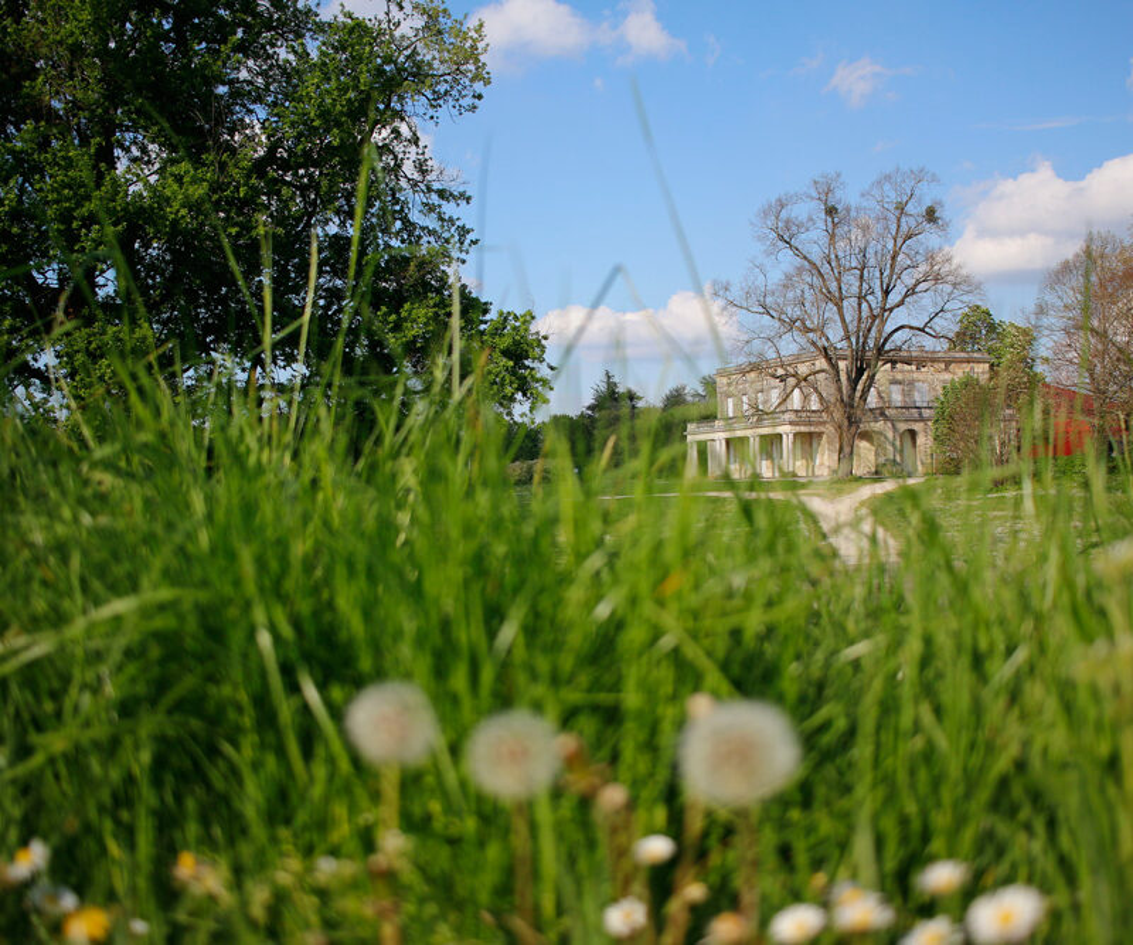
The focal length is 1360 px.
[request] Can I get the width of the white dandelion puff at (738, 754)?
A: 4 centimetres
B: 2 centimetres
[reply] A: 4 centimetres
